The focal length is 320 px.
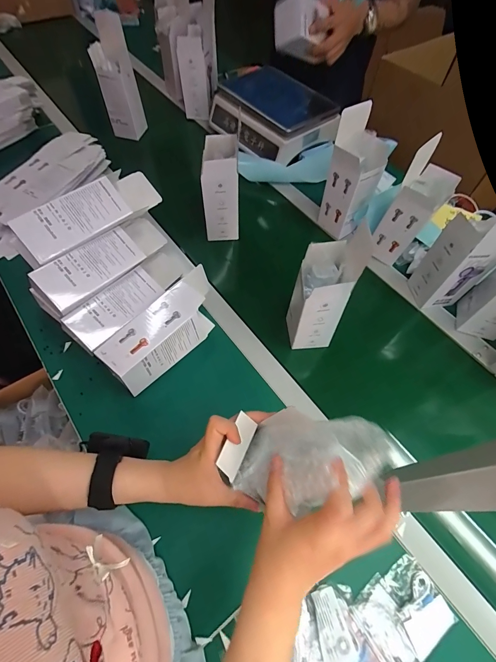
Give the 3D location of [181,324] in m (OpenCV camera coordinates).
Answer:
(-0.110, -0.010, 0.537)

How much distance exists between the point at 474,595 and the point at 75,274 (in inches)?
28.91

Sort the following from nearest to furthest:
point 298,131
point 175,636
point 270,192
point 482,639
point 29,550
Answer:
point 29,550
point 175,636
point 482,639
point 298,131
point 270,192

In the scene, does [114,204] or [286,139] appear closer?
[114,204]

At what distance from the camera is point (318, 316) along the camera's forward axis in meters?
0.51

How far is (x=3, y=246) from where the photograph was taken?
0.69m

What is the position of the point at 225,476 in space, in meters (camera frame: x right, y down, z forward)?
(-0.023, 0.148, 0.328)

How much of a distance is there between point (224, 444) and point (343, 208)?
0.55 metres

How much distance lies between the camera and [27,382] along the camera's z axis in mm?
978

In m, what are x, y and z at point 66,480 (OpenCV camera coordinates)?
(-0.190, 0.156, 0.336)

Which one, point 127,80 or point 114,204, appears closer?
point 114,204

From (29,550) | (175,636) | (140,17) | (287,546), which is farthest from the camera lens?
(140,17)

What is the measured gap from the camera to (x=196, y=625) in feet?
1.33

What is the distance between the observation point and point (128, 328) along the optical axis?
529 millimetres

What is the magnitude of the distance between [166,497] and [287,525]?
0.15 meters

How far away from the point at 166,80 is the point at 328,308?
36.36 inches

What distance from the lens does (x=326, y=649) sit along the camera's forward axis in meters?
0.37

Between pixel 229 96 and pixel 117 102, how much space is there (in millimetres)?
294

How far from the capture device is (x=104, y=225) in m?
0.51

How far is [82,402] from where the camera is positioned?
542 millimetres

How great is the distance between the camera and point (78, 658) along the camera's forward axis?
0.18m

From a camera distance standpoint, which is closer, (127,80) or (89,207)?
(89,207)

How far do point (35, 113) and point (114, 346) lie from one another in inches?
31.70
